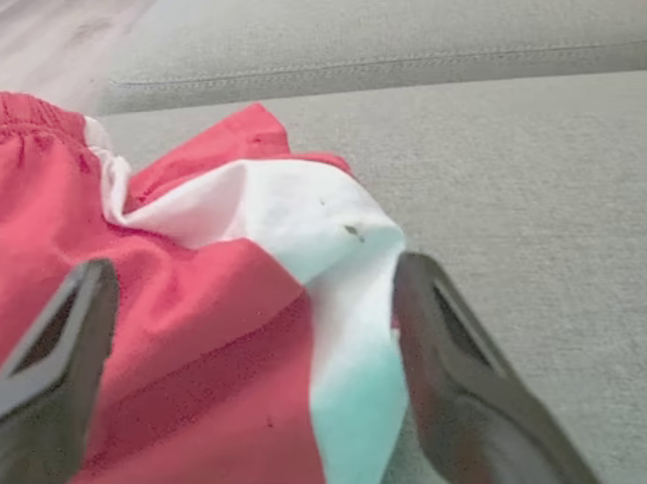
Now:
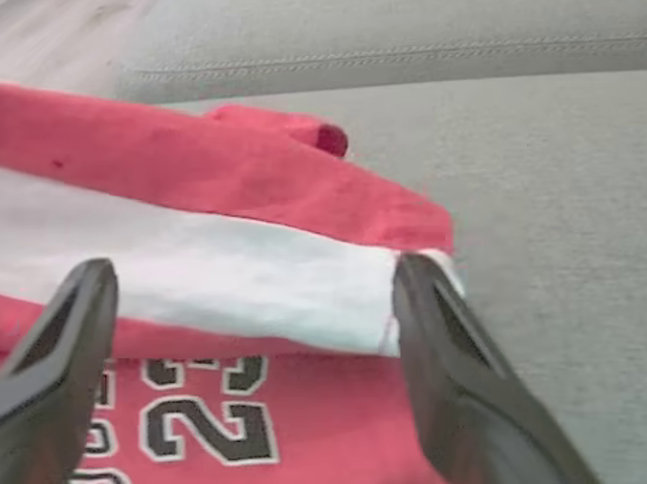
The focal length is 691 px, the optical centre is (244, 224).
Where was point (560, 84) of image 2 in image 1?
[508, 86]
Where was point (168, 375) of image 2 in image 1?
hidden
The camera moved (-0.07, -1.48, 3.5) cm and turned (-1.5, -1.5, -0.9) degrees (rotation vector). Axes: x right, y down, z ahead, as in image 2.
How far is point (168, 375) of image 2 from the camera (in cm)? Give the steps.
Same point in image 1: hidden, so can't triangulate
Depth by eye: about 17.6 cm
